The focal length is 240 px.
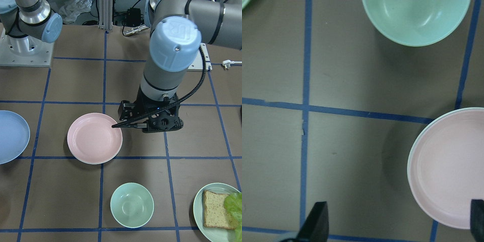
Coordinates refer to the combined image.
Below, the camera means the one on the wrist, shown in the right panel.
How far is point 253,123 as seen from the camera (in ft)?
1.345

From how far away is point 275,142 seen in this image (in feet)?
1.369

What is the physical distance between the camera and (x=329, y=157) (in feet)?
1.378

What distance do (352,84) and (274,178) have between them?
22.2 centimetres

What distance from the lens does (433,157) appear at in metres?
0.396

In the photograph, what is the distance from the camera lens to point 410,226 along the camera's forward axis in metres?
0.449

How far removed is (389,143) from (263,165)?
0.225m

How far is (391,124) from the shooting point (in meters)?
0.396

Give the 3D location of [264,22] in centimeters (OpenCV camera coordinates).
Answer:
(-14.5, -14.8, 36.3)

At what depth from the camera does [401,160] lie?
41.3cm

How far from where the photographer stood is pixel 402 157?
1.351 feet

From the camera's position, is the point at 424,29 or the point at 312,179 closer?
the point at 424,29

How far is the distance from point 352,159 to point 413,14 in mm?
254

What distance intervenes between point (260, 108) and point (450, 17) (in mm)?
325

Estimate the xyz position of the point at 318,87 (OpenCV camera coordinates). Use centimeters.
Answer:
(-7.0, -5.5, 38.6)

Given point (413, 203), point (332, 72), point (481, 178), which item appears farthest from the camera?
point (413, 203)

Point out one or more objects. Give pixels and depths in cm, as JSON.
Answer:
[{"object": "pink plate", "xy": [471, 168], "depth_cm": 40.0}]

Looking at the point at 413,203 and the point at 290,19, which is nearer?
the point at 290,19
